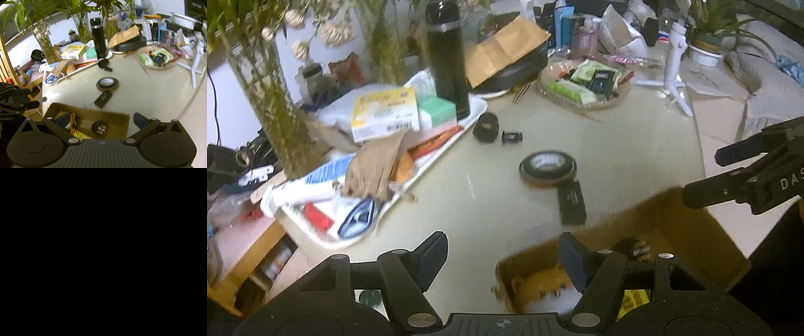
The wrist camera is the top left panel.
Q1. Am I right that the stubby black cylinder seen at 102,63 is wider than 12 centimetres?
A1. No

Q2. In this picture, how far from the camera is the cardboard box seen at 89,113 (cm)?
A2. ~26.3 centimetres

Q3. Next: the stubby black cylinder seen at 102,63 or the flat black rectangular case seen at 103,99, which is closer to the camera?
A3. The flat black rectangular case

